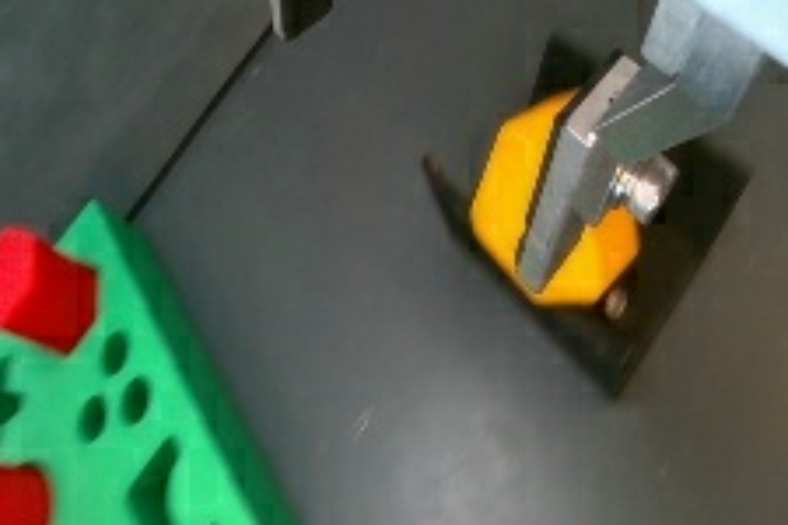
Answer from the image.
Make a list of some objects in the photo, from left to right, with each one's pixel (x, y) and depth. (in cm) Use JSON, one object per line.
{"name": "yellow hexagonal block", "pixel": [604, 253], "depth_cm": 23.1}
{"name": "silver metal bolt", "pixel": [614, 306], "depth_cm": 29.2}
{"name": "black plate", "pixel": [712, 183], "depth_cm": 27.8}

